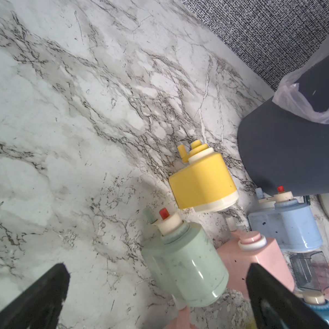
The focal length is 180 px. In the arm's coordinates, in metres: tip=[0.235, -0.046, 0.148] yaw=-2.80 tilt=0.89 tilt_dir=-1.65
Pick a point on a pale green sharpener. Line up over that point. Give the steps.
Pale green sharpener: pixel (186, 270)
Going straight down, the gripper lands at: (100, 251)
Error right in the image ≈ 0.058 m
Error up in the image ≈ -0.010 m
Image right, in the arm's axes = (cos(yaw), sin(yaw)) = (cos(-2.80), sin(-2.80)) = (-0.942, -0.335)
Image up, in the arm's axes = (-sin(yaw), cos(yaw)) = (0.335, -0.942)
Move = error right × image right + error up × image up = 0.058 × (-0.942, -0.335) + (-0.010) × (0.335, -0.942) = (-0.058, -0.010) m
Goal = tip + move = (0.235, -0.046) + (-0.058, -0.010) = (0.177, -0.056) m
Distance to move = √((-0.058)² + (-0.010)²) = 0.059 m
Lined up to begin with (within 0.02 m)? 0.059 ≥ 0.02, so no
